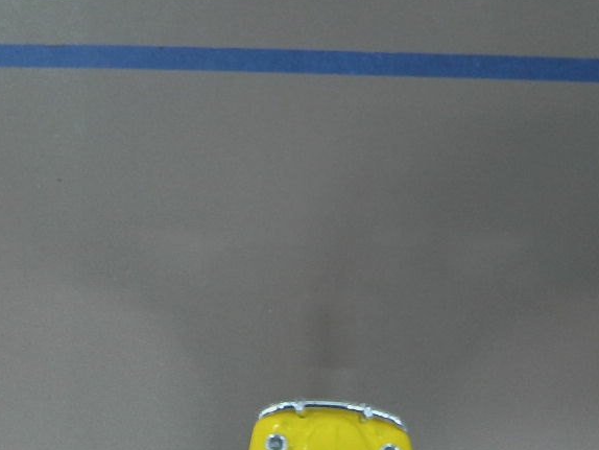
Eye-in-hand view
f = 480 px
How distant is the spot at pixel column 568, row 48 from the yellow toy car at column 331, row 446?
18.3 cm
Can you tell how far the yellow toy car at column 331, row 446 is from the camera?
12.8 cm
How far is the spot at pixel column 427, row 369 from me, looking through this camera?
19.6 cm
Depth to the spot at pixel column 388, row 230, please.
20.0 cm
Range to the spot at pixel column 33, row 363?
19.6 cm
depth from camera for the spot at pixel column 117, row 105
20.2 cm
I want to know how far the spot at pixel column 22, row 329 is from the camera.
19.7 cm
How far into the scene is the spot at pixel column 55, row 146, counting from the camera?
20.1 cm
